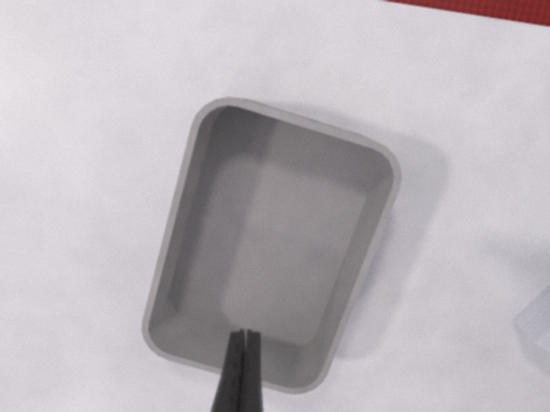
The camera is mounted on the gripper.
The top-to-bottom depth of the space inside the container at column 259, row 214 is 4.1 cm.
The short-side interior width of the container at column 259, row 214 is 9.8 cm.
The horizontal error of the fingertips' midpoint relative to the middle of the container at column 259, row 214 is 1.3 cm.
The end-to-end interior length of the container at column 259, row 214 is 13.9 cm.
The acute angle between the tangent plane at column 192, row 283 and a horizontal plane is 0°.
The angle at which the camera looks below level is 76°.
